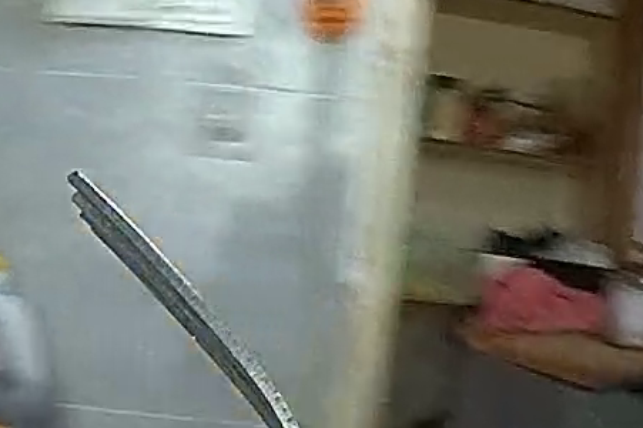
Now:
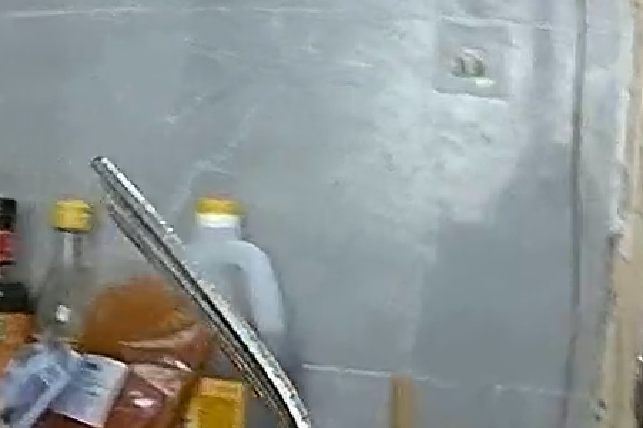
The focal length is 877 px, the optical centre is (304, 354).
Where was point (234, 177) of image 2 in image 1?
[1, 232]
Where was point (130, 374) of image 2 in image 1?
out of view
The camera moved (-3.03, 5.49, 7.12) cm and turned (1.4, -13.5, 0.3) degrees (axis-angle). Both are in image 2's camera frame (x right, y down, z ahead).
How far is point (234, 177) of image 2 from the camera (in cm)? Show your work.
In image 1: (1, 232)
Lens distortion: too large to triangulate
Depth by eye ~ 70.1 cm
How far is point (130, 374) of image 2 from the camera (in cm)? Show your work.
In image 1: out of view, so can't triangulate
Depth by eye ~ 60.8 cm
